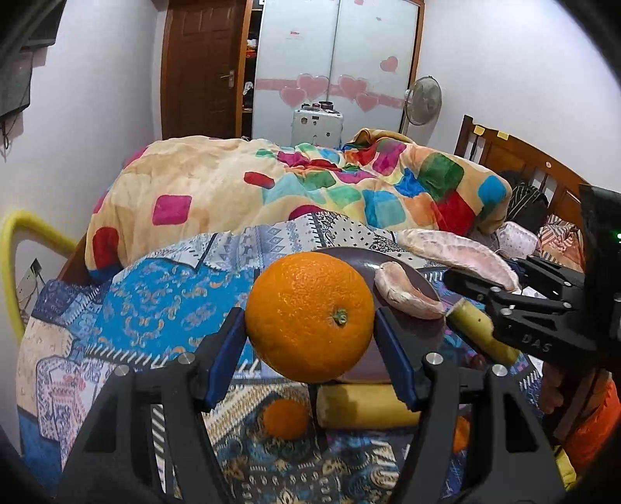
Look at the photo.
farther target (the spot at pixel (110, 201), the spot at pixel (449, 77)) = the spot at pixel (449, 77)
Distance (the spot at pixel (222, 122), the spot at pixel (215, 285)) = 2.431 m
dist the spot at pixel (110, 201) to the spot at pixel (300, 247) = 0.510 m
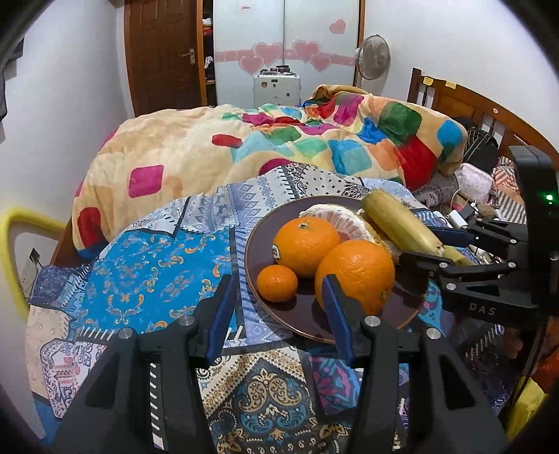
farther target (the spot at pixel (273, 49), the spot at pixel (383, 181)) = the spot at pixel (273, 49)
Distance (the spot at pixel (273, 49), the spot at pixel (122, 109)) = 1.754 m
dist the spot at pixel (421, 68) to the spot at pixel (185, 107) = 2.358 m
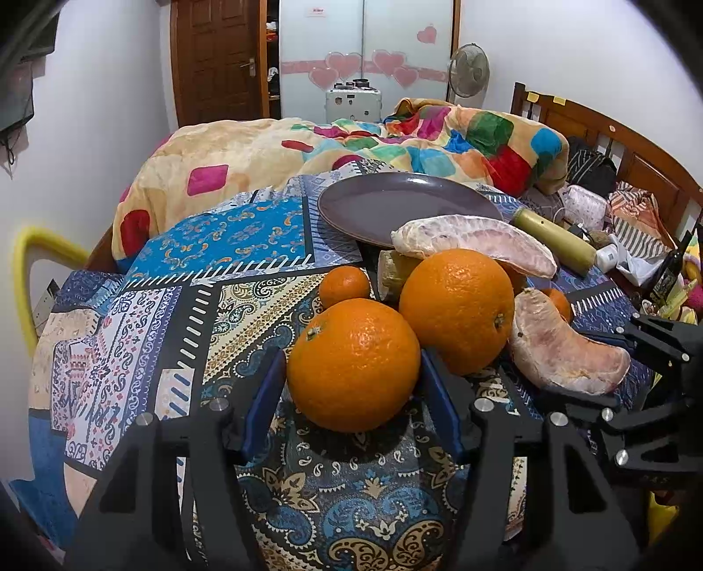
farther target (the spot at pixel (354, 305), the spot at pixel (156, 214)) = the spot at pixel (156, 214)
Distance (the spot at pixel (181, 203), the spot at pixel (435, 307)) = 0.550 m
dist the spot at pixel (287, 390) to the spot at pixel (156, 214) = 0.563 m
